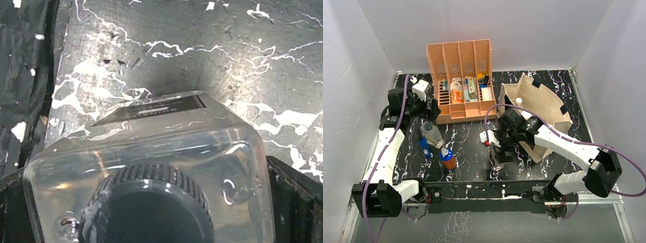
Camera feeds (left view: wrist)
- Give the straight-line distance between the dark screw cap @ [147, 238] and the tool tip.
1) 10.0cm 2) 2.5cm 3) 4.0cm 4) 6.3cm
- 4) 6.3cm
